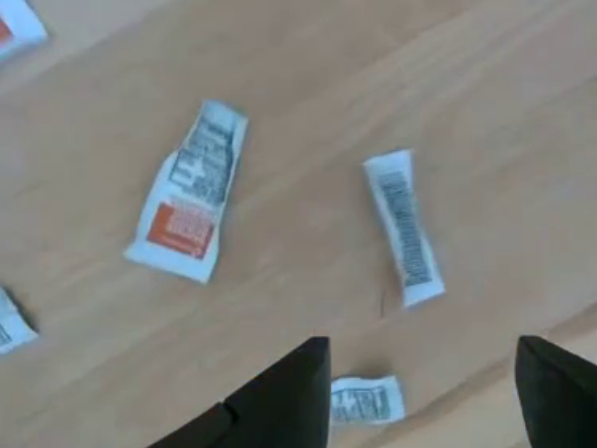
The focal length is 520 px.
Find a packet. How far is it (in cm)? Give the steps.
Position in the image: (175, 244)
Endpoints: (165, 269), (231, 108)
Span in pixels = √((231 - 165)² + (269 - 108)²) = 174 px
Physical span ≈ 6.1 cm
Distance from the camera = focal length · physical span / span in pixels = 520 · 6.1 / 174 = 18.2 cm
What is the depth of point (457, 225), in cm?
20.5
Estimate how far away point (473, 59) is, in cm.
18.7
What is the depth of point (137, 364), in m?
0.193
